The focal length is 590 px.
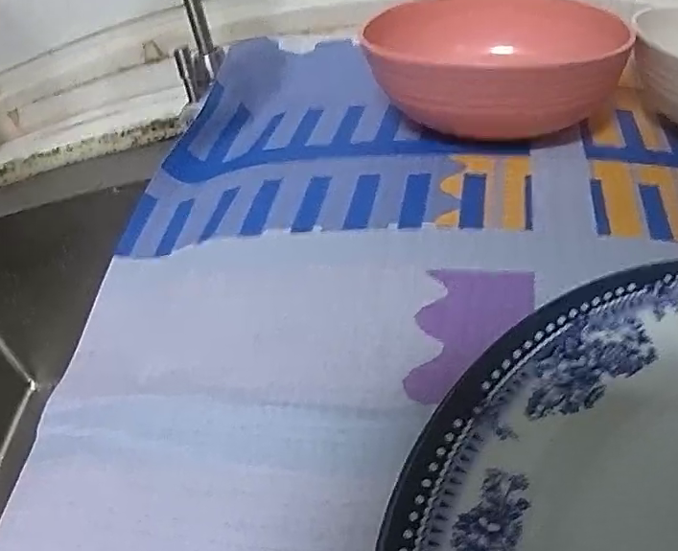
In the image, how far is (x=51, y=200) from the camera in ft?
1.23

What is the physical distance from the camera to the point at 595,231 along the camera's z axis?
0.21 metres

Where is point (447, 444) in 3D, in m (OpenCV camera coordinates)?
(0.023, 0.037, 0.123)

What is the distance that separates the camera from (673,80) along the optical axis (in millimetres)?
224

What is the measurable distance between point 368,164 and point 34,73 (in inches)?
14.05

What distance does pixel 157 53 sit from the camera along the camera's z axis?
0.42 meters

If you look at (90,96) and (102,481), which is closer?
(102,481)

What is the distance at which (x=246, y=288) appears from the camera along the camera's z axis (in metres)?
0.23

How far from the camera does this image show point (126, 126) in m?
0.40

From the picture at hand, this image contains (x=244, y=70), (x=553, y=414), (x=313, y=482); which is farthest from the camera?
(x=244, y=70)

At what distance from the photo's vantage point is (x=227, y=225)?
261 millimetres

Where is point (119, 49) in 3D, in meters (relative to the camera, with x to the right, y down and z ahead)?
(-0.177, -0.185, 0.421)

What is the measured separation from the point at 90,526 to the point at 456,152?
0.21 metres

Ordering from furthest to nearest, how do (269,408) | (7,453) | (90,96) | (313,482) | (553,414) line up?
1. (90,96)
2. (7,453)
3. (269,408)
4. (313,482)
5. (553,414)

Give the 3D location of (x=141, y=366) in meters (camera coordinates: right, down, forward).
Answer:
(-0.074, 0.030, 0.210)

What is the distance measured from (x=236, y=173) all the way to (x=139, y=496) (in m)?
0.17

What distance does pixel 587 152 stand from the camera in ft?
0.83

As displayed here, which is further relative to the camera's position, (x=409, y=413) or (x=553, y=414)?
(x=409, y=413)

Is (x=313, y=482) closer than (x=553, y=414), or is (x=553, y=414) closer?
(x=553, y=414)

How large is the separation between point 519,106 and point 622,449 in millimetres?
155

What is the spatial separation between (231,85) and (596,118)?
19.9cm

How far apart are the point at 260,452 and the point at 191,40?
343 mm

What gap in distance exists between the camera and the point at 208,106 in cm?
31.3
